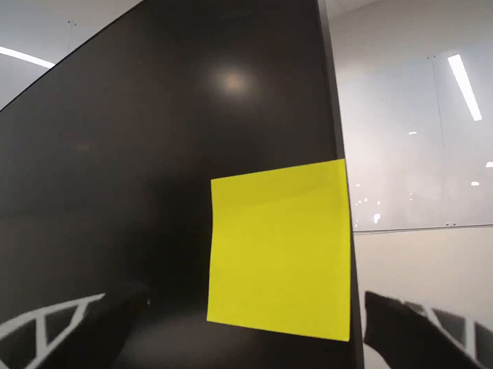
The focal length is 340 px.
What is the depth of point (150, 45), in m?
0.212
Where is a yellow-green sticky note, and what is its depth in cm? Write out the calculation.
Pixel: (280, 251)
Opposite edges: (279, 332), (284, 168)
Apparent span = √((284 − 279)² + (332 − 168)²) = 164 px
True span ≈ 7.7 cm
Depth = focal length × true span ÷ apparent span = 340 × 7.7 ÷ 164 = 16.0 cm
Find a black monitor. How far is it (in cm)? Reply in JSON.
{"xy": [126, 203], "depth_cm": 22.5}
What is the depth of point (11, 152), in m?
0.345
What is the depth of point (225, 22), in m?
0.178
